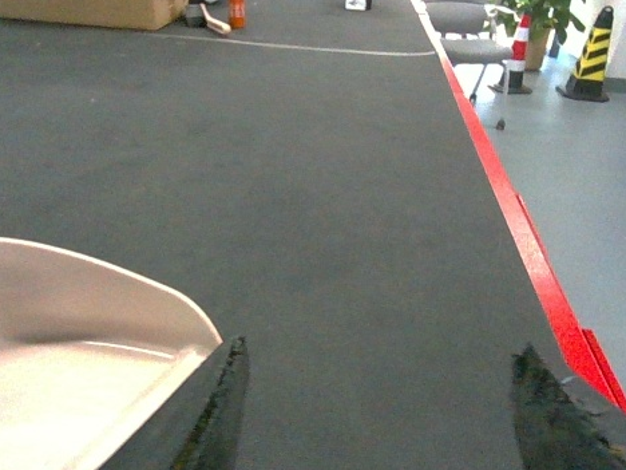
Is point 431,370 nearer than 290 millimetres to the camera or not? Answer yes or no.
no
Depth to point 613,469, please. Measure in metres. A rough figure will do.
0.07 metres
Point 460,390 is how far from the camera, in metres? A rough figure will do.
0.42 metres
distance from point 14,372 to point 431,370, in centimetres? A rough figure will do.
30 centimetres
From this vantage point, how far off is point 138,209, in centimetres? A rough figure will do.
64 centimetres
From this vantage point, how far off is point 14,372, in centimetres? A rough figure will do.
26 centimetres
